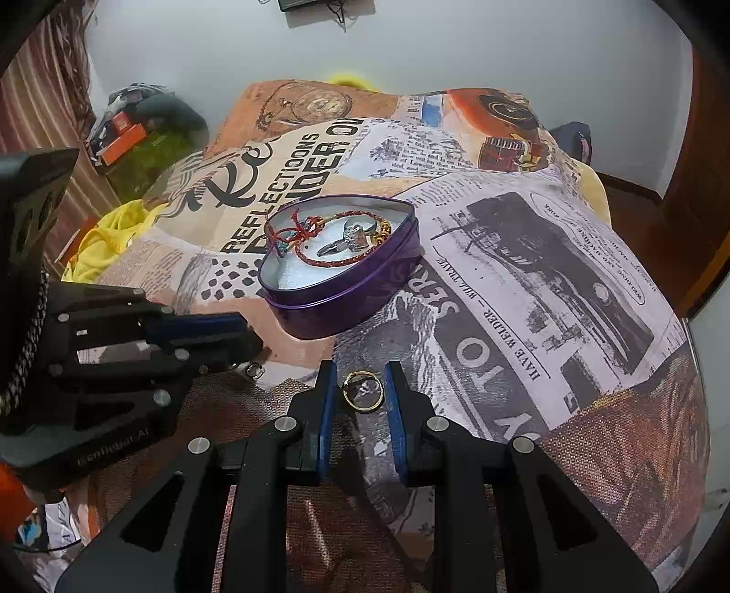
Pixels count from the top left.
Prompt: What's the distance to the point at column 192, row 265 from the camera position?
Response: It's roughly 21.2 centimeters from the lens.

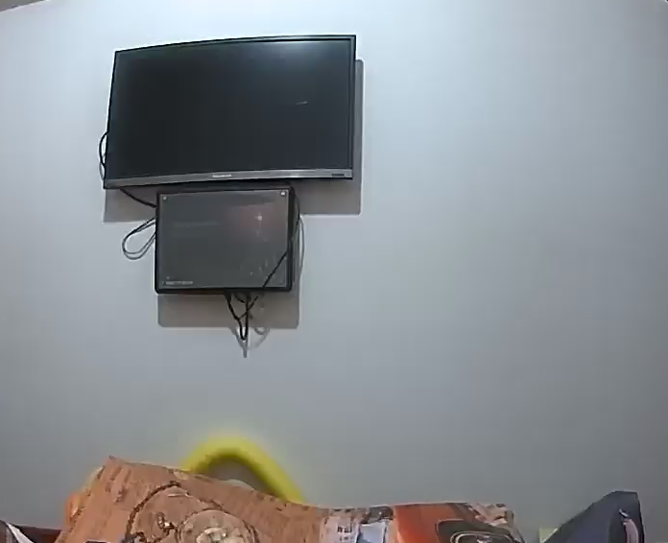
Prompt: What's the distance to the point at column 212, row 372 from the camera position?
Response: It's roughly 168.7 centimeters from the lens.

